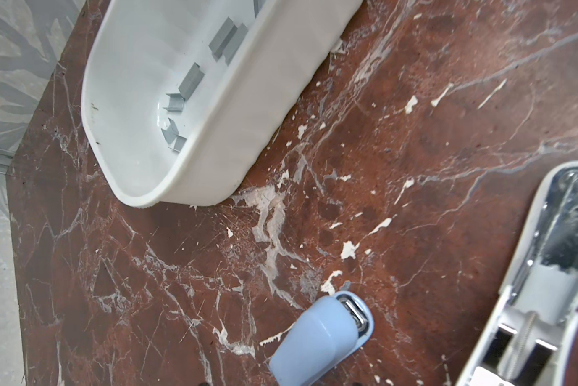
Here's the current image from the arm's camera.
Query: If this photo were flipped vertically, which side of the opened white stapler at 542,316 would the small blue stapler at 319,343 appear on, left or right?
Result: Left.
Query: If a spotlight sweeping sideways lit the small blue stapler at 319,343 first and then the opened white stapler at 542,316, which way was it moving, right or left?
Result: Right.
